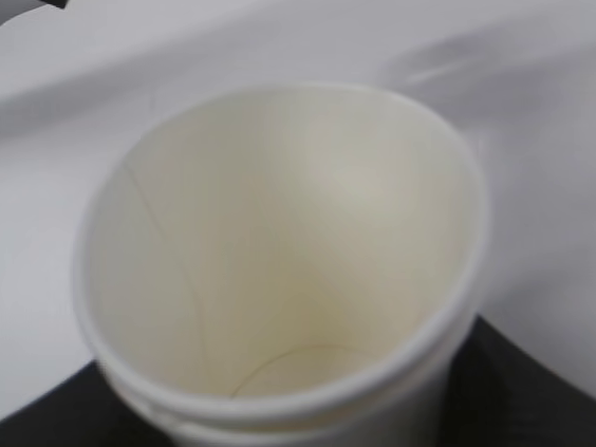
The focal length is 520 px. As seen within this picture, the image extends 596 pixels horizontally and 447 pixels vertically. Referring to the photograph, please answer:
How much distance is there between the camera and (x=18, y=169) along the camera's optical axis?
352mm

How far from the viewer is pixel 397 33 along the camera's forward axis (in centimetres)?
34.4

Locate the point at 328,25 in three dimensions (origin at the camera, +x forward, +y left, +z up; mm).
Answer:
(380, -22, 147)

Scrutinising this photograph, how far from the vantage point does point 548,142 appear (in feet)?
0.765

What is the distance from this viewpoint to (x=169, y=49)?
1.405 feet

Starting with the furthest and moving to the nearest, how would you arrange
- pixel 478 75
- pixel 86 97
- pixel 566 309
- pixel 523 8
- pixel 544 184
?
pixel 86 97 → pixel 523 8 → pixel 478 75 → pixel 544 184 → pixel 566 309

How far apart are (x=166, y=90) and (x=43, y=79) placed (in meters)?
0.151

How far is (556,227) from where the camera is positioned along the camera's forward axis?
0.200 meters

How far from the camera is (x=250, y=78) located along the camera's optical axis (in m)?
0.354

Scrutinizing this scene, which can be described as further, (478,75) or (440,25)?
(440,25)

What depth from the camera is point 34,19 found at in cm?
59.5

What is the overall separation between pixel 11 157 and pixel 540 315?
0.347 m

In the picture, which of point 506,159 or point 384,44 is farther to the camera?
point 384,44

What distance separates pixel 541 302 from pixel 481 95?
0.133 m

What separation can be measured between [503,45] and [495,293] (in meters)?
0.177

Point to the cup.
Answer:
(287, 266)

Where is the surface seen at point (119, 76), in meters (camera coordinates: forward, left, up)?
(0.417, 0.142, 0.118)

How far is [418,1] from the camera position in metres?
0.367
